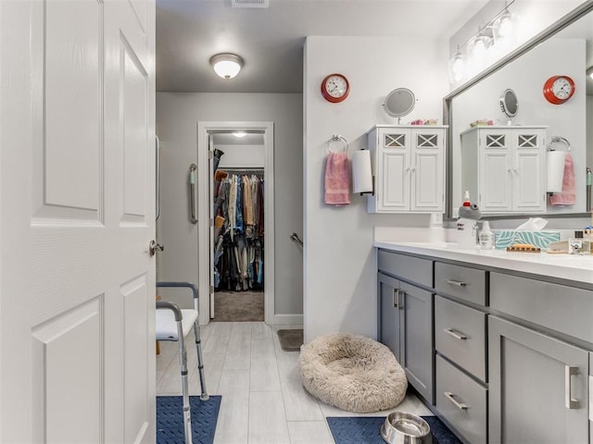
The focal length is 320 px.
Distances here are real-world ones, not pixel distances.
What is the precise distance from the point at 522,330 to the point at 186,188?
9.97 feet

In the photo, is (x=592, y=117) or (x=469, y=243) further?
(x=469, y=243)

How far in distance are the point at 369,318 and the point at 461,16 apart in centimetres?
220

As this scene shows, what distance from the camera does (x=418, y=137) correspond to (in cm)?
226

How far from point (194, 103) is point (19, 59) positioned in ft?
10.1

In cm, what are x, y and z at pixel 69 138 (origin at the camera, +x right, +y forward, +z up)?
(-46, 66, 17)

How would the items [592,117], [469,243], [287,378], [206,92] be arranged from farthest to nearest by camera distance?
1. [206,92]
2. [287,378]
3. [469,243]
4. [592,117]

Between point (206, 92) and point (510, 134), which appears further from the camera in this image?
point (206, 92)

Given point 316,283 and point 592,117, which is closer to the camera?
point 592,117

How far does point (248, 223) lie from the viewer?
15.5 feet

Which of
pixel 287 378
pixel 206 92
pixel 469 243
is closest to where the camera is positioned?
pixel 469 243

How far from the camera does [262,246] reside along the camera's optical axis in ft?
16.1

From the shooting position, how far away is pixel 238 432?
159 centimetres

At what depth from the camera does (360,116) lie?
2.42 metres

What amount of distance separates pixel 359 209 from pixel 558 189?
1183mm

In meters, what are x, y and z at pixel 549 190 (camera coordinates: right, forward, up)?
(1.28, 1.63, 0.16)

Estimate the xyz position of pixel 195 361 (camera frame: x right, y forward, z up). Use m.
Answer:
(-0.76, 2.43, -1.05)

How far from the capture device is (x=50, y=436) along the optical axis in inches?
23.1

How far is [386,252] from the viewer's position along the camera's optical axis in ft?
7.36

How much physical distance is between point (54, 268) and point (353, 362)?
1.93 metres

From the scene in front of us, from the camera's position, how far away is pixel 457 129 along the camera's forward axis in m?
2.34

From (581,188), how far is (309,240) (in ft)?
5.11

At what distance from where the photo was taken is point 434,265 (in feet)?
5.34
